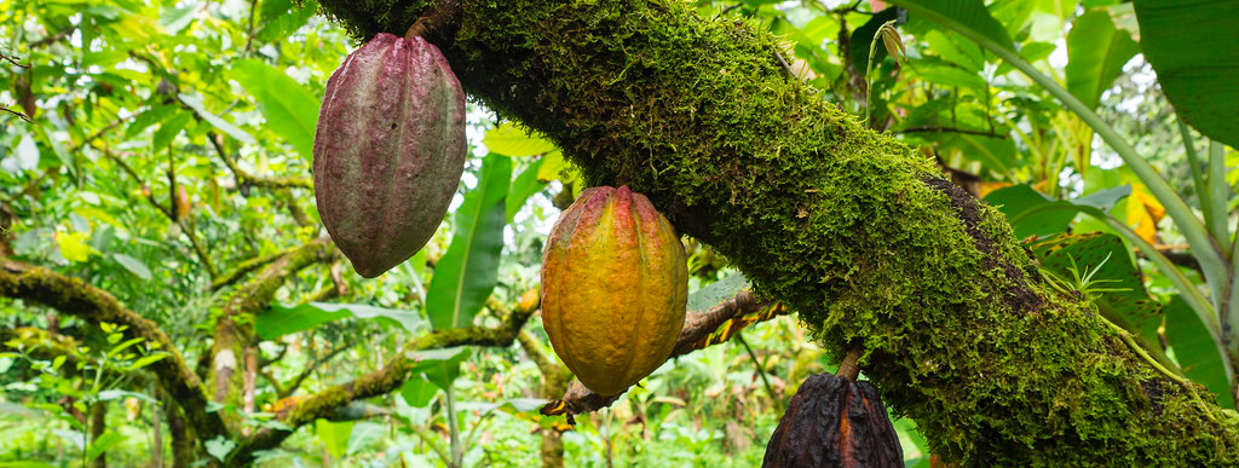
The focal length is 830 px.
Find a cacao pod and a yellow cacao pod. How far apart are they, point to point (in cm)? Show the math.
Cacao pod: pixel (389, 150), depth ≈ 65.1 cm
Yellow cacao pod: pixel (614, 289), depth ≈ 64.6 cm
Gap in the image plane ≈ 20.7 cm
Depth gap = 65.1 - 64.6 = 0.5 cm
Total distance = √(gap in the image plane² + depth gap²) = √(20.7² + 0.5²) = 20.7 cm
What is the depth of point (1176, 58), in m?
0.822
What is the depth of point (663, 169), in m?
0.668
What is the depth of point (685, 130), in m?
0.662
